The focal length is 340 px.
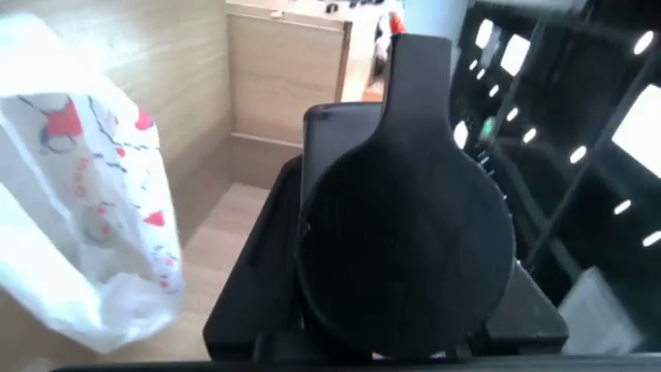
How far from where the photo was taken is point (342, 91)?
2.386 feet

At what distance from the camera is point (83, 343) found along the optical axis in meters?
0.415

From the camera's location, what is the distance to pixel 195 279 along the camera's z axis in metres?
0.533

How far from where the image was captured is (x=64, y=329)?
0.381m

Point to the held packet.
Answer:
[406, 227]

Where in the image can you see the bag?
(84, 207)
